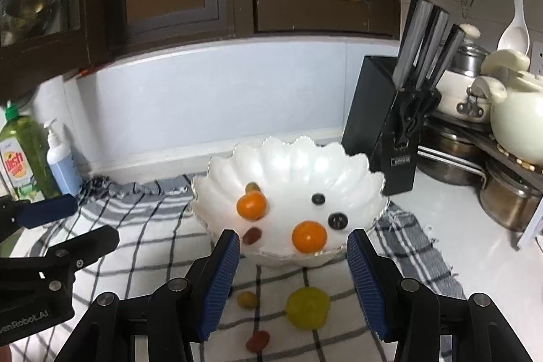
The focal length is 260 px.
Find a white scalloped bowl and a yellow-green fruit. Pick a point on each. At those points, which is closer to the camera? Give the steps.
White scalloped bowl: pixel (289, 162), depth ≈ 47.8 cm
Yellow-green fruit: pixel (307, 307), depth ≈ 22.7 cm
Compare the depths: 22.7 < 47.8
Answer: yellow-green fruit
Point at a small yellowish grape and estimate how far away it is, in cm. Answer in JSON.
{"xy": [246, 300], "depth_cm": 25.6}
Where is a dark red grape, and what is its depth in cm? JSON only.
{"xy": [258, 340], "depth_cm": 21.8}
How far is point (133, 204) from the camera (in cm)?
42.2
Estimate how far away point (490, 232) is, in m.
0.339
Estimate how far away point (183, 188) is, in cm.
46.2
